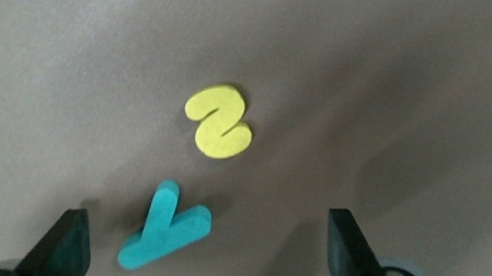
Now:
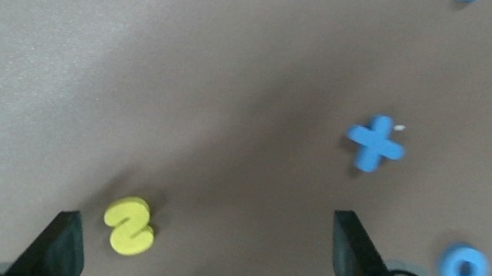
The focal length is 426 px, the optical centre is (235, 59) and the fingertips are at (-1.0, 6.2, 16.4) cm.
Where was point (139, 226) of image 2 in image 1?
[232, 120]
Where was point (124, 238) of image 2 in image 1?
[213, 136]
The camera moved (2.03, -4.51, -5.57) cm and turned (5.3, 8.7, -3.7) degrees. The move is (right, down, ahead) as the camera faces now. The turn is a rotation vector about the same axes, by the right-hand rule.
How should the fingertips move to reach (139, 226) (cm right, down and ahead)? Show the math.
Match in image 1: (232, 120)
Lens distortion: small
Without the rotation = (232, 120) rotated by (-5.3, -8.7, 3.7) degrees = (161, 160)
Disparity in y = 160 - 226 = -66 px
Pixels from centre = 160 - 59 = 101 px
Depth = (focal length * move down - pixels from centre * move ahead) / disparity = (426 * (-4.51) - 101 * (-5.57)) / (-66) = (-1921.26 - (-562.57)) / (-66) = -1358.69 / (-66) = 20.6 cm
Right of the camera = (x - centre x) * depth / focal length = (139 - 235) * 20.6 / 426 = -4.6 cm
Down from the camera = (y - centre y) * depth / focal length = (226 - 59) * 20.6 / 426 = 8.1 cm
From the fingertips = (right, down, depth) - fingertips = (-4.6, 8.1, 20.6) - (-1.0, 6.2, 16.4) = (-3.6, 1.9, 4.2) cm
Between the fingers? no
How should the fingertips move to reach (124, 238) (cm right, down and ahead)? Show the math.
Match in image 1: (213, 136)
Lens distortion: small
Without the rotation = (213, 136) rotated by (-5.3, -8.7, 3.7) degrees = (139, 176)
Disparity in y = 176 - 238 = -62 px
Pixels from centre = 176 - 59 = 117 px
Depth = (focal length * move down - pixels from centre * move ahead) / disparity = (426 * (-4.51) - 117 * (-5.57)) / (-62) = (-1921.26 - (-651.69)) / (-62) = -1269.57 / (-62) = 20.5 cm
Right of the camera = (x - centre x) * depth / focal length = (124 - 235) * 20.5 / 426 = -5.3 cm
Down from the camera = (y - centre y) * depth / focal length = (238 - 59) * 20.5 / 426 = 8.6 cm
From the fingertips = (right, down, depth) - fingertips = (-5.3, 8.6, 20.5) - (-1.0, 6.2, 16.4) = (-4.3, 2.4, 4.1) cm
Between the fingers? no
